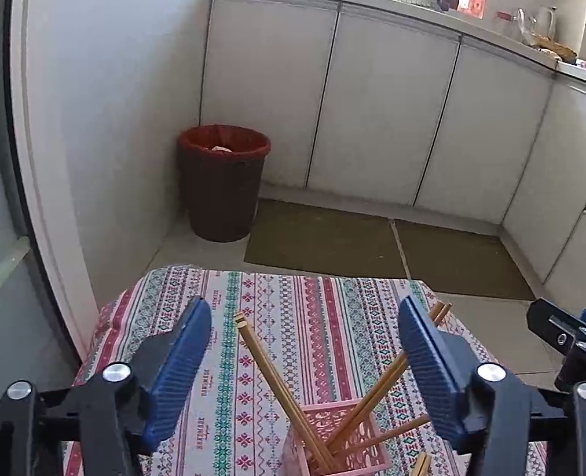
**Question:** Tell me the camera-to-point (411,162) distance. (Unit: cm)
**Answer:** approx. 118.0 centimetres

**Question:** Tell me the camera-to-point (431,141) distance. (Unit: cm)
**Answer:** approx. 112.9 centimetres

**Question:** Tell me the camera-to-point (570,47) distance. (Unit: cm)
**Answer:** approx. 107.6 centimetres

